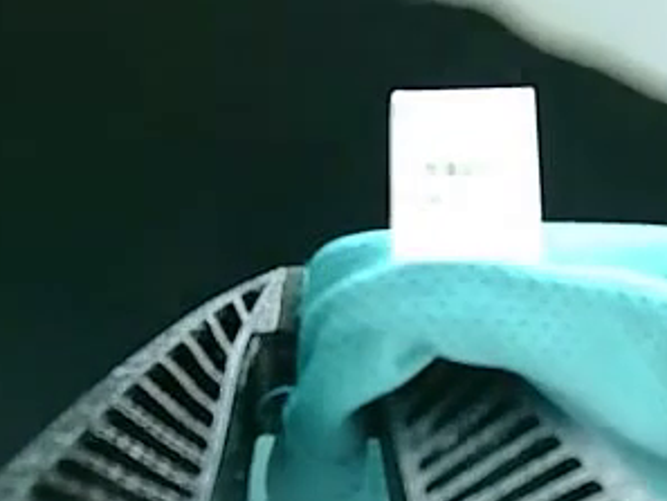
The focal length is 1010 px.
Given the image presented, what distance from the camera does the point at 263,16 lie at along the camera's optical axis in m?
0.54

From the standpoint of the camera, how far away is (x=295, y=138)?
49.7 centimetres

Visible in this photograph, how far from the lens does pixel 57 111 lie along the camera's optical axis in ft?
1.63

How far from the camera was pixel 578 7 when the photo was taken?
605 mm

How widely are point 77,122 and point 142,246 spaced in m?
0.08

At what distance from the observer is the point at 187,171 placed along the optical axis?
482 millimetres

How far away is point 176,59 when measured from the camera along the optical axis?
52.2cm

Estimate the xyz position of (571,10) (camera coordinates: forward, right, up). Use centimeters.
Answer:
(60.8, 14.7, 14.8)

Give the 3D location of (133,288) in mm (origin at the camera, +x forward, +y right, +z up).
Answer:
(445, -85, -16)

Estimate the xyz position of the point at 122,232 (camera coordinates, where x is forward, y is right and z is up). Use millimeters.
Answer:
(461, -93, 8)

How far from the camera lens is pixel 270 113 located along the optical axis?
50.5cm

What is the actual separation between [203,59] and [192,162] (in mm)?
68

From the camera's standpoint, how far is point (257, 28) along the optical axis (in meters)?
0.54

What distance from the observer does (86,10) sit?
537 mm

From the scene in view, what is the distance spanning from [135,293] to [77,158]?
0.08 metres
